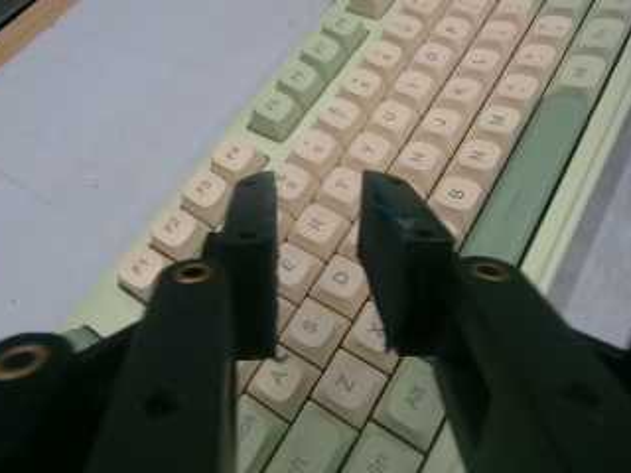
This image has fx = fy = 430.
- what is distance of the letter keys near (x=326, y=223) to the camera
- It's 15.5 centimetres away.
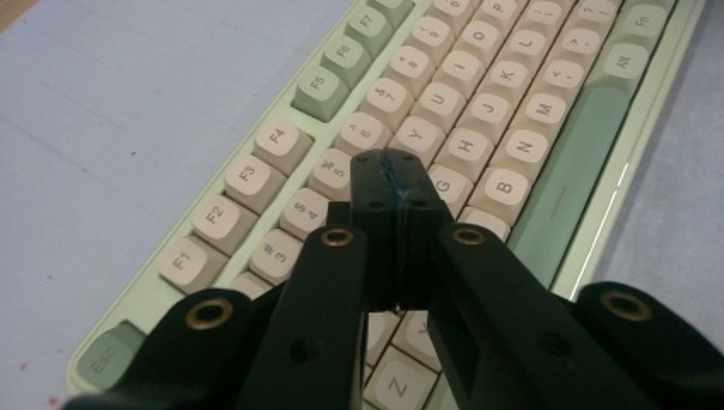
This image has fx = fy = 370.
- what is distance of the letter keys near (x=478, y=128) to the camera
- It's 14.4 centimetres away.
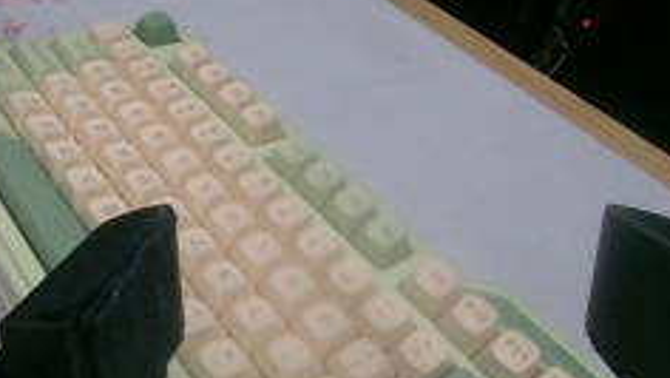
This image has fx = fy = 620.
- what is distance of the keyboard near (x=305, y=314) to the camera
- It's 20.7 centimetres away.
